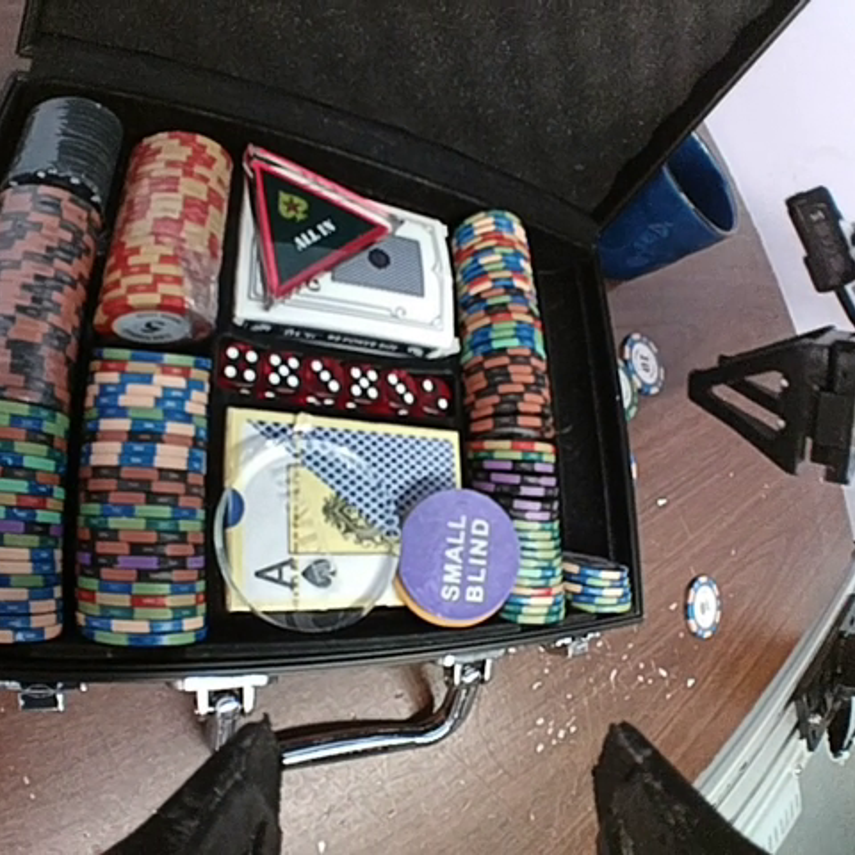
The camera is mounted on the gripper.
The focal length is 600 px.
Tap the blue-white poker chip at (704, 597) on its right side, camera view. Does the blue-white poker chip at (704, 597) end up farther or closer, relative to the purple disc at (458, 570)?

Closer.

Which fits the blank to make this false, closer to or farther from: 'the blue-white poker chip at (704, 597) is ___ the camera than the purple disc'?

Closer to.

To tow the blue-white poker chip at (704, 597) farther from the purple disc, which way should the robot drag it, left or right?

Right.

